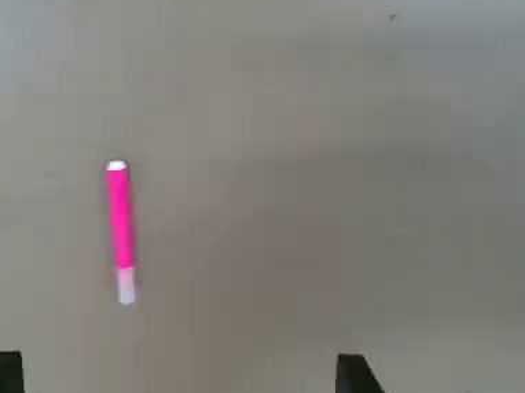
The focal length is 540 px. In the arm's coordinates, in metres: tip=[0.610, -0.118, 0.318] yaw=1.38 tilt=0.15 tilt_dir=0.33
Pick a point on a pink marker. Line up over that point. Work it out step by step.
Pink marker: pixel (116, 171)
Going straight down, the gripper lands at: (180, 154)
Gap right in the picture ~ -0.055 m
Gap up in the picture ~ -0.013 m
Picture right, in the arm's axes = (cos(yaw), sin(yaw)) = (cos(1.38), sin(1.38)) = (0.190, 0.982)
Picture up, in the arm's axes = (-sin(yaw), cos(yaw)) = (-0.982, 0.190)
Move = gap right * picture right + gap up * picture up = -0.055 * (0.190, 0.982) + (-0.013) * (-0.982, 0.190) = (0.002, -0.056) m
Target = tip + move = (0.610, -0.118) + (0.002, -0.056) = (0.612, -0.174) m
Distance to move = sqrt(0.002**2 + (-0.056)**2) = 0.056 m
Lined up already (within 0.02 m)? 0.056 >= 0.02, so no
